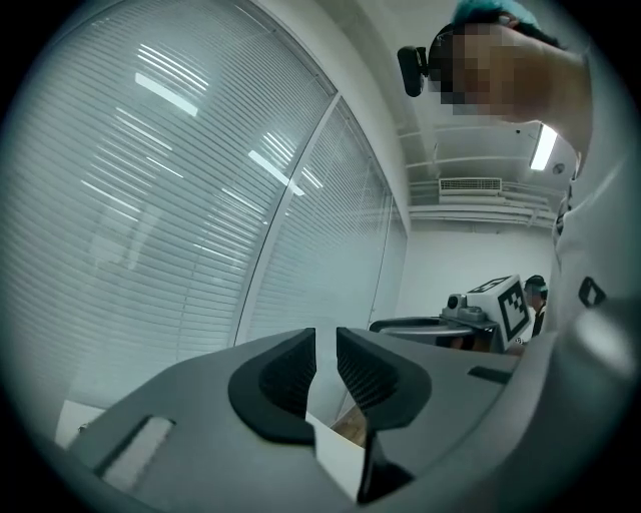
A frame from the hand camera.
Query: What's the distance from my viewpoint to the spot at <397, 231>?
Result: 1.772 m
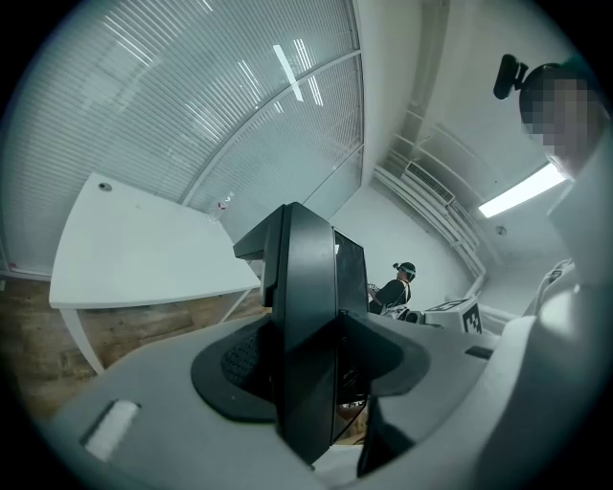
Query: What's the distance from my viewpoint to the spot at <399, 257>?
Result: 2.469 m
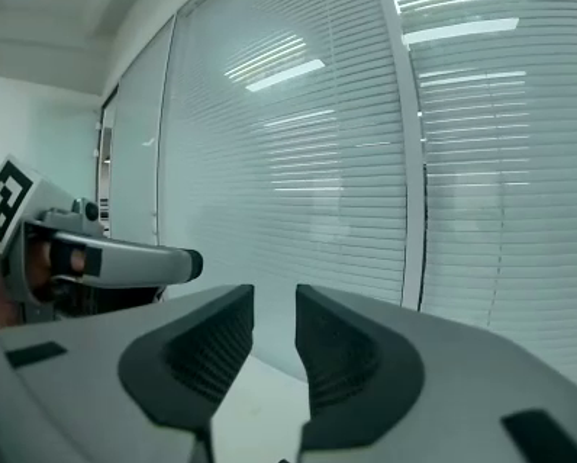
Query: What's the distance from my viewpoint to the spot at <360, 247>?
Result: 0.506 m
